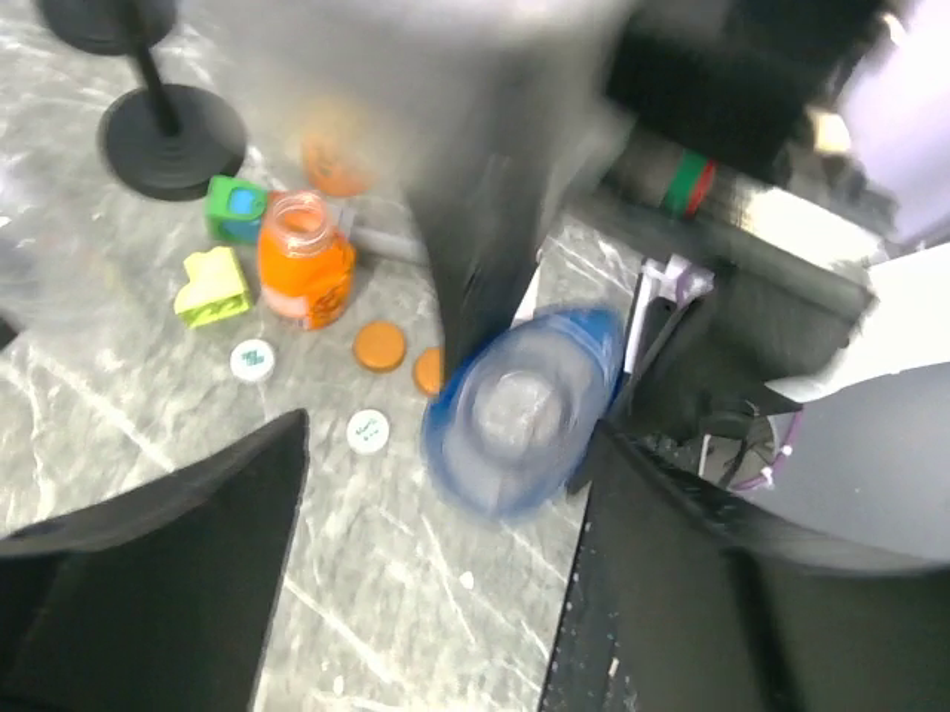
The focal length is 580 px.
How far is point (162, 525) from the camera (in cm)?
7.9
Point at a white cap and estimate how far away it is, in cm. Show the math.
Position in the image: (253, 356)
Opposite edges: (230, 360), (275, 360)
Apparent span = 275 - 230 = 45 px
True span ≈ 3.2 cm
Distance = focal length · true span / apparent span = 580 · 3.2 / 45 = 41.2 cm
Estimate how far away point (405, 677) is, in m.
0.382
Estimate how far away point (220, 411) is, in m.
0.414
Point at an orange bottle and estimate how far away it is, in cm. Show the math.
Position in the image: (305, 255)
Opposite edges: (259, 259), (354, 259)
Apparent span = 354 - 259 = 95 px
True span ≈ 6.3 cm
Distance = focal length · true span / apparent span = 580 · 6.3 / 95 = 38.5 cm
